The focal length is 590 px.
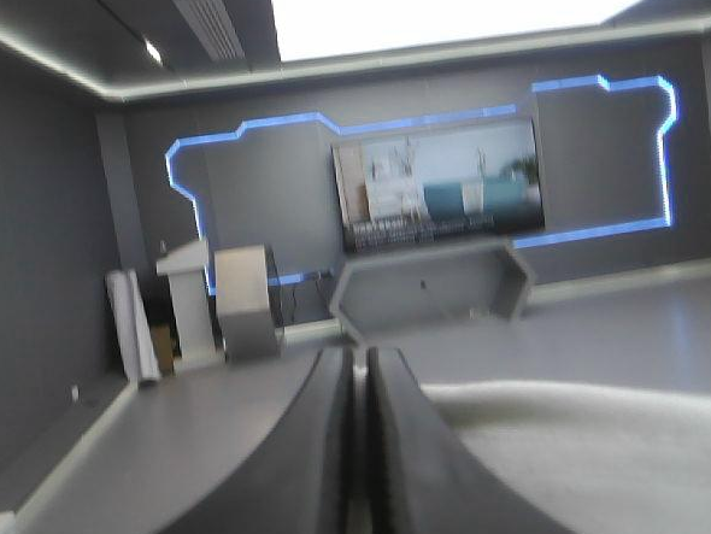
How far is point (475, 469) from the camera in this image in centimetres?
7.9

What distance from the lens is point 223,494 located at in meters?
0.072

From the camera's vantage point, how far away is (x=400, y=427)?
87 millimetres

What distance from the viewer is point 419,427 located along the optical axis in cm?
8.7

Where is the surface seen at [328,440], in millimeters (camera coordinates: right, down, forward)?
(-4, 24, 85)

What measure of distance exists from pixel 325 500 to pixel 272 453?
1.4cm

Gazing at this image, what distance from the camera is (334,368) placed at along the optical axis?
0.355 ft

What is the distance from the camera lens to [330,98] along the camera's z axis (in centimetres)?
281.2

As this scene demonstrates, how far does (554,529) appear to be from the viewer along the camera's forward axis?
0.062 metres

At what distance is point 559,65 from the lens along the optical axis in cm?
283.0

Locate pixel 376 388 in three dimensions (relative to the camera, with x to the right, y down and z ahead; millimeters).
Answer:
(4, 20, 101)

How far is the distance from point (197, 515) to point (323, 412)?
2.7 cm

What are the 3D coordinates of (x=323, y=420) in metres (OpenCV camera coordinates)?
(-0.005, 0.022, 0.089)

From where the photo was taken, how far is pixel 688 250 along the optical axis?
9.909ft
